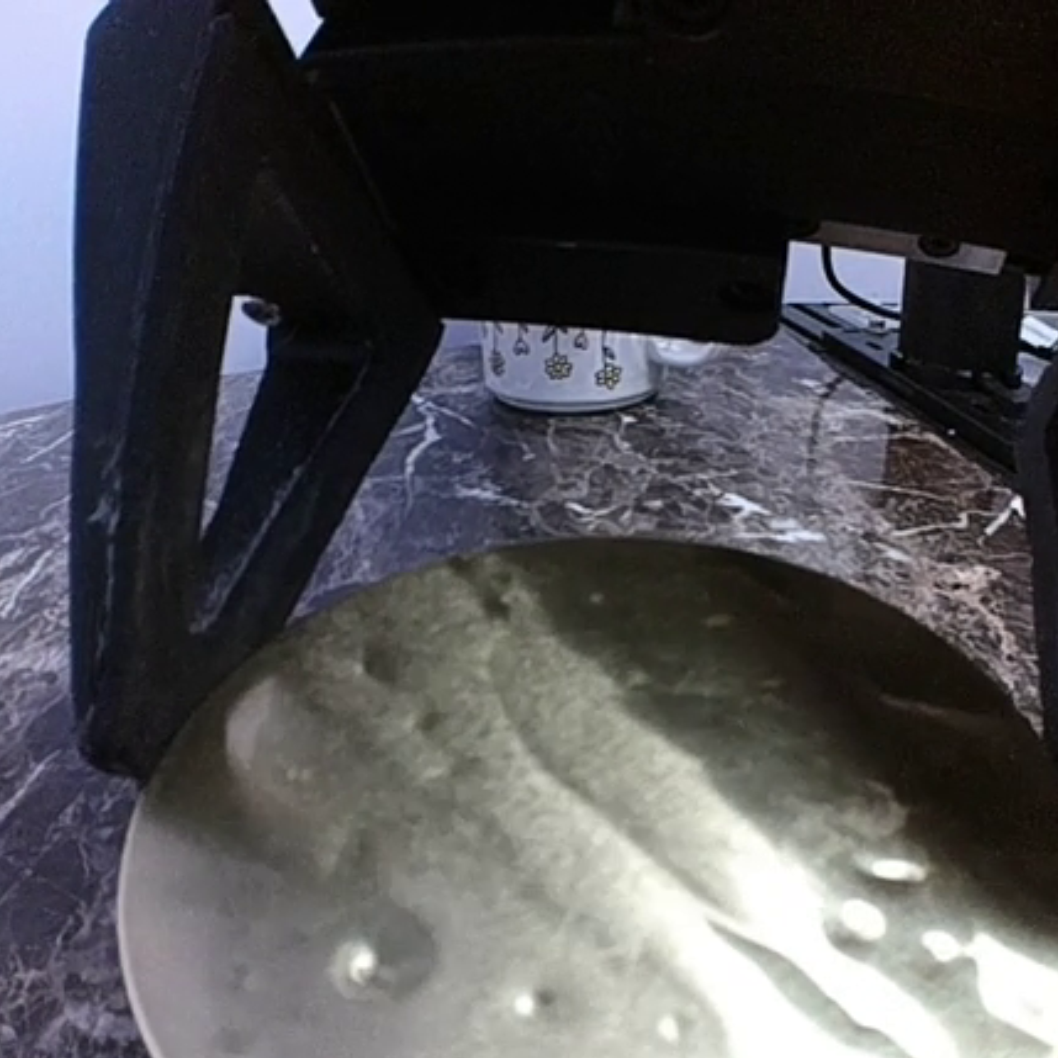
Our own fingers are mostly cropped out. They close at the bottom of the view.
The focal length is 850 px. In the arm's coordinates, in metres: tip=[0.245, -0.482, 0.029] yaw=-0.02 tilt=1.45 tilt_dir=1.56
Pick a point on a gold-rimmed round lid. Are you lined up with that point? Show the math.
Gold-rimmed round lid: pixel (578, 861)
Where the gripper would land if lowered straight down: (609, 1044)
Offset right in the image ≈ -0.001 m
Offset up in the image ≈ -0.009 m, after correcting for the viewing angle (in raw pixels, the point is above the landing spot)
Image right, in the arm's axes = (cos(yaw), sin(yaw)) = (cos(-0.02), sin(-0.02)) = (1.000, -0.020)
Image up, in the arm's axes = (-sin(yaw), cos(yaw)) = (0.020, 1.000)
Move = offset right · image right + offset up · image up = -0.001 · (1.000, -0.020) + (-0.009) · (0.020, 1.000) = (-0.001, -0.009) m
Goal = tip + move = (0.245, -0.482) + (-0.001, -0.009) = (0.244, -0.491) m
Distance to move = √((-0.001)² + (-0.009)²) = 0.009 m
Lined up (within 0.02 m)? 0.009 < 0.02, so yes
